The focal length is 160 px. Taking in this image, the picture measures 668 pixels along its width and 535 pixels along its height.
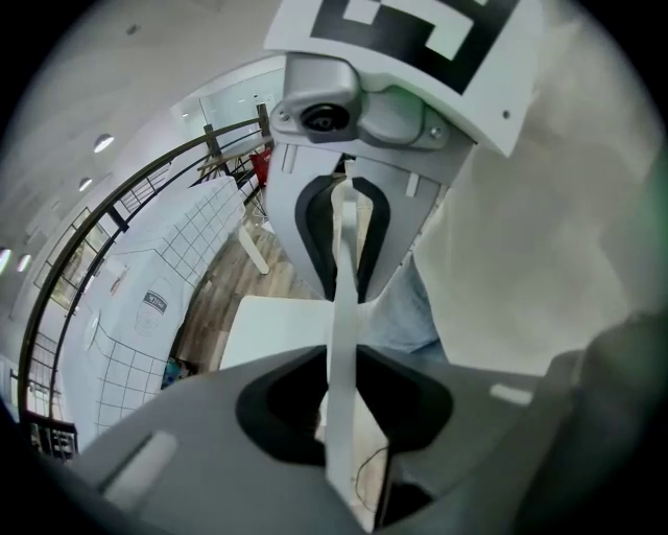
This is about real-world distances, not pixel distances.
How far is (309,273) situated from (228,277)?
4.566 feet

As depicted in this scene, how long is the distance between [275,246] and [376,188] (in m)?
1.380

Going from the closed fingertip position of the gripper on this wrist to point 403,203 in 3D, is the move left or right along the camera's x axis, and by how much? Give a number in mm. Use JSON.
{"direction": "right", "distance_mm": 35}

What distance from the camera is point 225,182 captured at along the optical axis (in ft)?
1.990

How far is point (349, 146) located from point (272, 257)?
4.263ft

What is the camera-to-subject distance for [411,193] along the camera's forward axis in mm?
91

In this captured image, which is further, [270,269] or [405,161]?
[270,269]

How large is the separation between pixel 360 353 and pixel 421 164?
117 millimetres

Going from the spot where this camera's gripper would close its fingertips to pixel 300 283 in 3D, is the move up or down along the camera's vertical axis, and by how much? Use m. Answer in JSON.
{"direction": "down", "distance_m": 0.066}

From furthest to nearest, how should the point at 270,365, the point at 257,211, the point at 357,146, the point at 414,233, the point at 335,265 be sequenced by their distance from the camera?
the point at 257,211
the point at 335,265
the point at 414,233
the point at 357,146
the point at 270,365

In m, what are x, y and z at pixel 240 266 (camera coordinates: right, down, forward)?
(-0.836, -0.001, 1.229)

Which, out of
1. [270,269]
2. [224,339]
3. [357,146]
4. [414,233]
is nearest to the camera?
[357,146]

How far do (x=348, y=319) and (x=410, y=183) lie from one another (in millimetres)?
96

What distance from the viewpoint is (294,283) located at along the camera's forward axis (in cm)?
110.3

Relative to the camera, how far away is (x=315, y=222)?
0.377 ft

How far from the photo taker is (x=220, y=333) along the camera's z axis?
35.03 inches

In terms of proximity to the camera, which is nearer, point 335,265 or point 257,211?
point 335,265

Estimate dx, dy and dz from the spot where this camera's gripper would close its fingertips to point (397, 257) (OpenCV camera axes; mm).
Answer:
(35, -60, 1)

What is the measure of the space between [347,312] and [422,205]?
0.087 meters

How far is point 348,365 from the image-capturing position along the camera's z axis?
3.07 inches

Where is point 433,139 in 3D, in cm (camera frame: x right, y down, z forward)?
(5.1, -6.8, 6.2)

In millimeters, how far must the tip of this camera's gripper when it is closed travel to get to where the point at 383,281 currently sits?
51

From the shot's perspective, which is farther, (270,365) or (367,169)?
(367,169)

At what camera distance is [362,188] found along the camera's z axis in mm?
96

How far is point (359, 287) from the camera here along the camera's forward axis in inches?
4.90

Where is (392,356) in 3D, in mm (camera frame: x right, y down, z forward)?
(25, 41, 64)

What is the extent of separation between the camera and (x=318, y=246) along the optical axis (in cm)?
11.5
